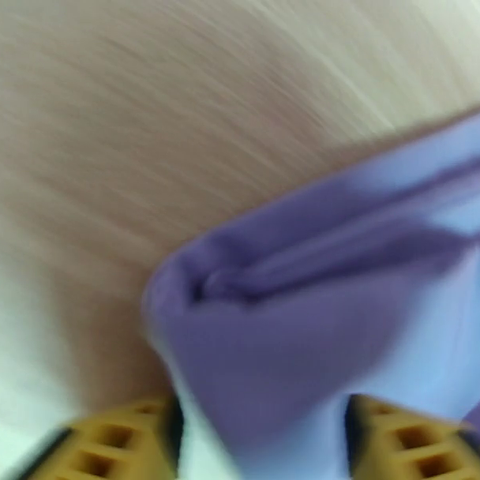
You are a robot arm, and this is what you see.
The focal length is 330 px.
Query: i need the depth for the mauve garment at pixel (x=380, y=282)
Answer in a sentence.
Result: Its depth is about 104 mm.
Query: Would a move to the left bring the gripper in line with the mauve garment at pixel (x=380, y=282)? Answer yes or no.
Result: No.
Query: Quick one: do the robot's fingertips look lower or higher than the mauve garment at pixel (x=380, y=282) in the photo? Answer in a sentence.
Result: The robot's fingertips are lower in the photo.
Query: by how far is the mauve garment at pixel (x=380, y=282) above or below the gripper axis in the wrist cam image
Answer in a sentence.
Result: Shift 27 mm up to line up.
